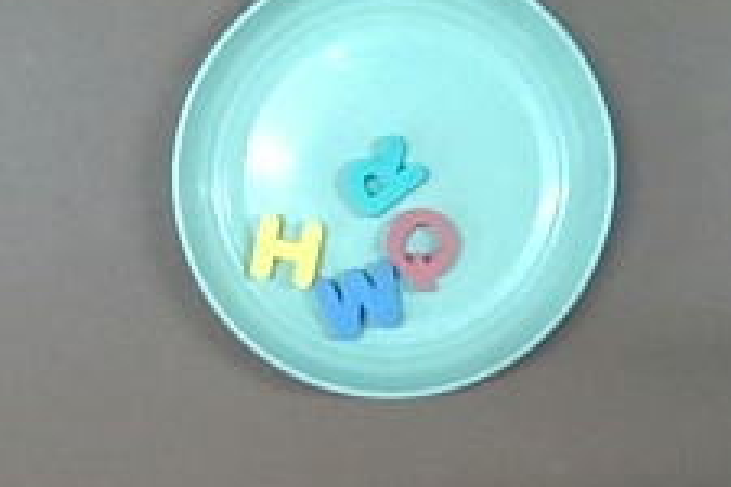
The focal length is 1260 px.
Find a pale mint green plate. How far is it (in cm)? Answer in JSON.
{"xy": [414, 47], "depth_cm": 57.8}
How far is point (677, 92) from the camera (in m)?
0.58
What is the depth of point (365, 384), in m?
0.58
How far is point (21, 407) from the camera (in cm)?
61.5
